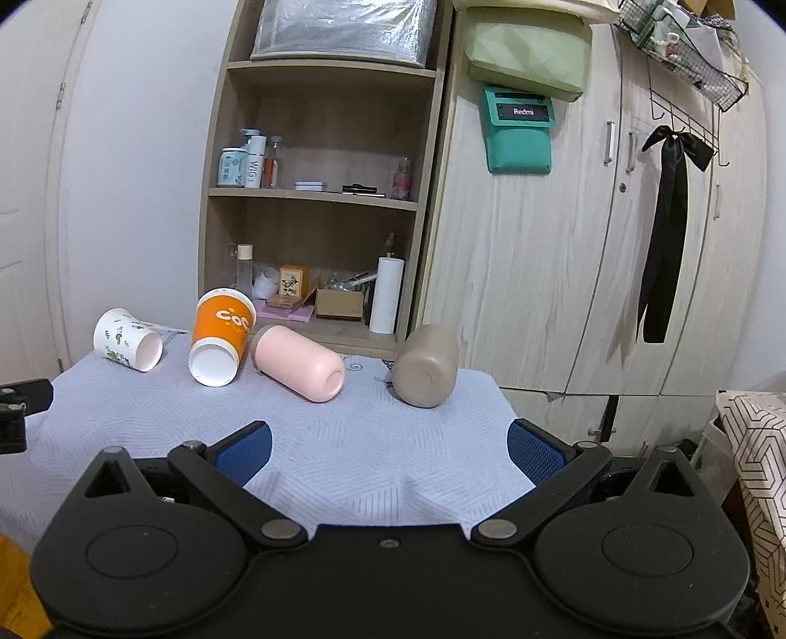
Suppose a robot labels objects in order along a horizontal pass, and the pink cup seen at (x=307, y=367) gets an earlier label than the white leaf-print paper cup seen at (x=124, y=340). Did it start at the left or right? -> Right
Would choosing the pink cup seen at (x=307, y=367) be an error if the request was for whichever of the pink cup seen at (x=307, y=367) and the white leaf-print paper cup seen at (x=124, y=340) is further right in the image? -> No
